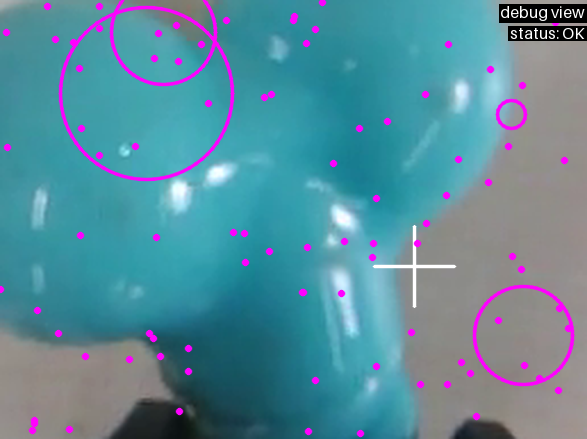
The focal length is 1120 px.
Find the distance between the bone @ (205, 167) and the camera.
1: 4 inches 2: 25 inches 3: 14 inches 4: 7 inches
1
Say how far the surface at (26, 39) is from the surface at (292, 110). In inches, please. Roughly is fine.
1 inch
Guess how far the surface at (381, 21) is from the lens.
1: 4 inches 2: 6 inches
1
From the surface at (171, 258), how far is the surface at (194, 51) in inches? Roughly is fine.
1 inch
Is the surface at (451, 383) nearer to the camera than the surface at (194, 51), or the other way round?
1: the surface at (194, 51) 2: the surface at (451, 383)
1
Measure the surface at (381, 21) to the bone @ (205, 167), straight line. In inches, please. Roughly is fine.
1 inch
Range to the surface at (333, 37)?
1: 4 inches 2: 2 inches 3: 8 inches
1
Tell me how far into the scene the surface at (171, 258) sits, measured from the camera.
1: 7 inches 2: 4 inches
2
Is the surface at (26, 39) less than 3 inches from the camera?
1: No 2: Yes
1
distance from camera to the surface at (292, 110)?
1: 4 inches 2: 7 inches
1
